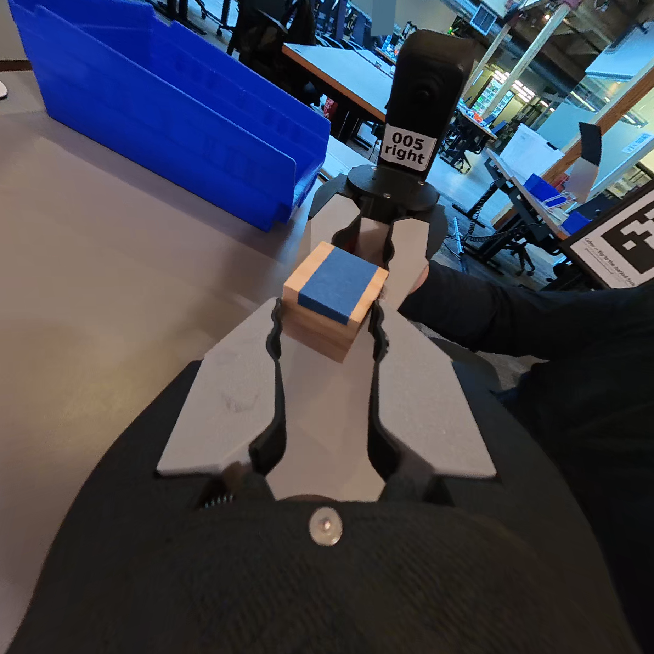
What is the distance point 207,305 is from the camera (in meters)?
0.264

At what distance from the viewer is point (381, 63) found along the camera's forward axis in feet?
11.848

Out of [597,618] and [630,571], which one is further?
[630,571]

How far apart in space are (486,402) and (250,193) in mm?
335

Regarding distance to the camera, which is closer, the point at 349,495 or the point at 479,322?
the point at 349,495

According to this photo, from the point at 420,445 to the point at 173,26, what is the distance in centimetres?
59.3

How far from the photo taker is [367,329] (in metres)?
0.343

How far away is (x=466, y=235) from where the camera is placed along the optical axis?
3050 mm

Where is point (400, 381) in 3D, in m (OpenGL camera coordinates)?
(0.022, -0.016, -0.085)

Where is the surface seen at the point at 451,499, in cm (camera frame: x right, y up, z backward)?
(2.5, -3.5, -5.7)

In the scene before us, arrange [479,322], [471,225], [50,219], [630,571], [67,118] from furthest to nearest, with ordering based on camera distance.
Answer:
[471,225], [479,322], [67,118], [630,571], [50,219]

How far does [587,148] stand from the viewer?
1.889 m

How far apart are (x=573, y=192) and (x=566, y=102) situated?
179.74 inches

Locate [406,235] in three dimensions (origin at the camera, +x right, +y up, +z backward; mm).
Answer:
(54, 62, -193)

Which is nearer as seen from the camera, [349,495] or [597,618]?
[597,618]

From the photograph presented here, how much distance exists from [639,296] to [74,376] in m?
0.612

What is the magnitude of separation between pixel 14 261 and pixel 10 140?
0.164m

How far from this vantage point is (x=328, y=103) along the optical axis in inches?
125.70

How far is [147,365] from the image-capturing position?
0.689 feet

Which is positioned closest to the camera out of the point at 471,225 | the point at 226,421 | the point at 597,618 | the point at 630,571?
the point at 597,618

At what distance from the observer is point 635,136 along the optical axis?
369.9cm

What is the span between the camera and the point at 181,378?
0.283ft

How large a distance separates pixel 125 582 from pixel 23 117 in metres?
0.465
